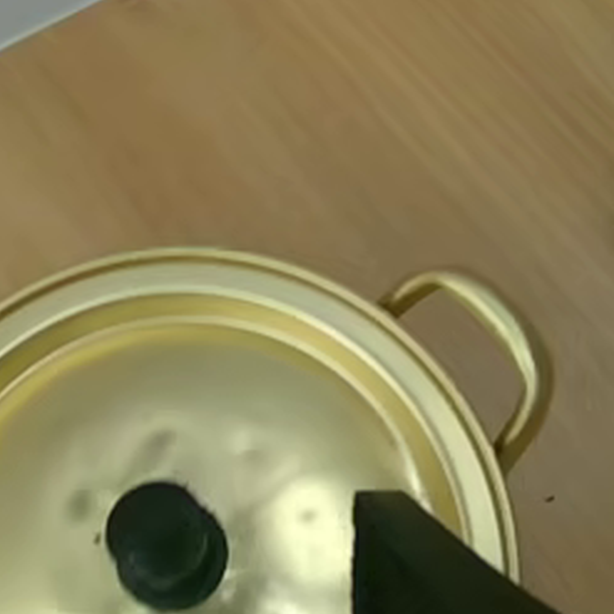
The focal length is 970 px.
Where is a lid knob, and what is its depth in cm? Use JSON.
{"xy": [162, 538], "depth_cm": 21.9}
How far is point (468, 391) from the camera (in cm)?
33.3
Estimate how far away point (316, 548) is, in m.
0.242
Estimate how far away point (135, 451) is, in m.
0.256
